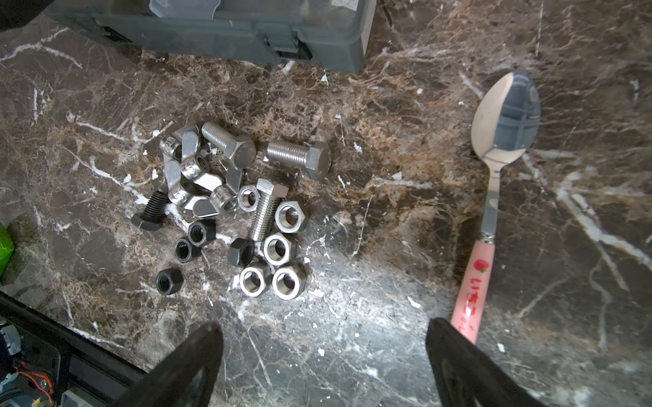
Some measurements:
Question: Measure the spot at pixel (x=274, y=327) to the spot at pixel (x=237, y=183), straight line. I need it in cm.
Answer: 11.9 cm

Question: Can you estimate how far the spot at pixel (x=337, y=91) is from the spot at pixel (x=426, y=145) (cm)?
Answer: 7.9 cm

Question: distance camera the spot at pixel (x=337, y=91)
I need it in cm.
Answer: 18.1 cm

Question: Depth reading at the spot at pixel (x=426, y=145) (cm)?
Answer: 16.3 cm

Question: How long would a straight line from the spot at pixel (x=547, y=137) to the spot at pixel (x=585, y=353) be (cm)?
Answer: 12.5 cm

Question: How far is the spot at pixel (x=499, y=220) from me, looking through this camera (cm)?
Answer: 15.0 cm

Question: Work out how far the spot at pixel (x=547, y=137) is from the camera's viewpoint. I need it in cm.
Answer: 14.3 cm

